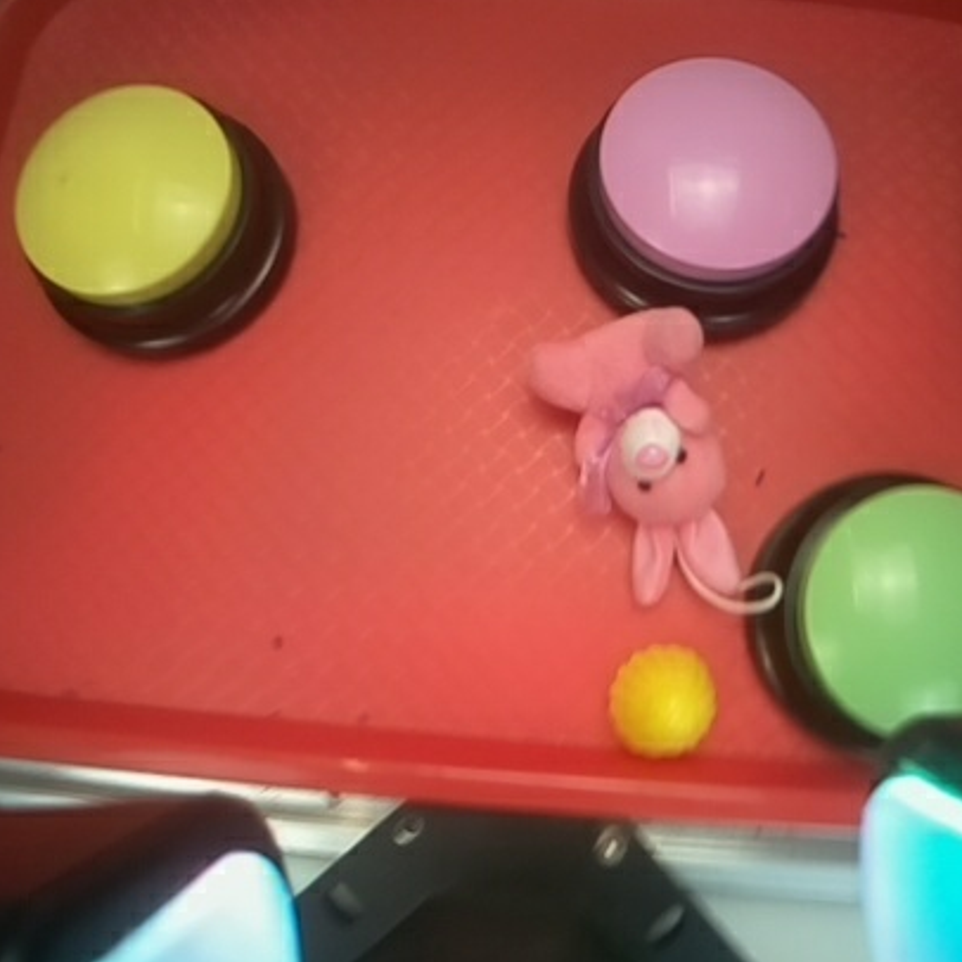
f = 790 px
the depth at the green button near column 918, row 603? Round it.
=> Roughly 23 centimetres
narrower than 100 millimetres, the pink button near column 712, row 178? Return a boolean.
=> True
